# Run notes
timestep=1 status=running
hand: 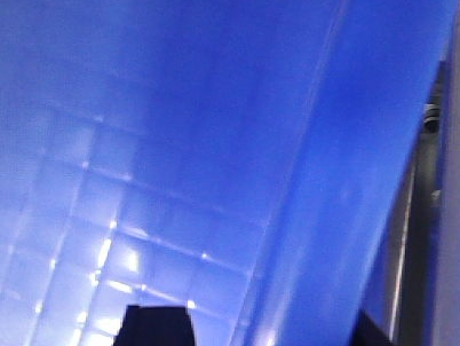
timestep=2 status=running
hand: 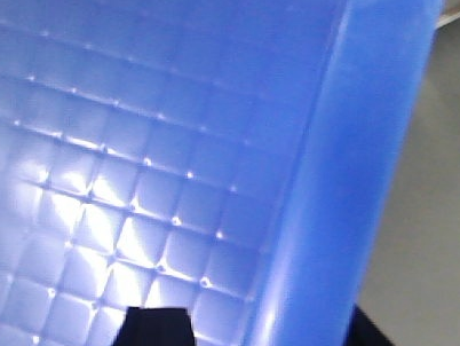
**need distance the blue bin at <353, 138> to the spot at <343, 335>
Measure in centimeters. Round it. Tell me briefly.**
Straight line: 3 centimetres.

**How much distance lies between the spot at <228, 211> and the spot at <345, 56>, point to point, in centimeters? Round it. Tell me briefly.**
approx 17 centimetres

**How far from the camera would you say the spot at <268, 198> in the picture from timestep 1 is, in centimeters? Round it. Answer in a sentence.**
Its depth is about 25 centimetres.

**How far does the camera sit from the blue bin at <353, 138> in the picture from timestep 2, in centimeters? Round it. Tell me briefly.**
Looks like 9 centimetres.

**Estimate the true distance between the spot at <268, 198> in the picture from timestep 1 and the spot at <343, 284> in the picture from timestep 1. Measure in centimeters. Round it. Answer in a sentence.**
My estimate is 17 centimetres.

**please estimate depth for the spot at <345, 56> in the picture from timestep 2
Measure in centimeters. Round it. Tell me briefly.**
Depth: 9 centimetres.

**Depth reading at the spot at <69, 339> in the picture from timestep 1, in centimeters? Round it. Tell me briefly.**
Roughly 25 centimetres from the viewpoint.

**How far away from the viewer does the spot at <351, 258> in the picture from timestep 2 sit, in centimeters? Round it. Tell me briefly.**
Around 9 centimetres.

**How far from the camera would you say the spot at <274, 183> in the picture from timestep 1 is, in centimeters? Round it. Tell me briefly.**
Depth: 25 centimetres.

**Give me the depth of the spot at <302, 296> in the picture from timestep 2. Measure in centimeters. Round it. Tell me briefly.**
Close to 9 centimetres.

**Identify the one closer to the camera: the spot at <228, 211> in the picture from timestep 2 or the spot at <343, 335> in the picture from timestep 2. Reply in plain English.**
Looks like the spot at <343, 335> in the picture from timestep 2.

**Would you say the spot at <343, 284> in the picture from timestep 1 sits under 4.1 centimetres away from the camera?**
No

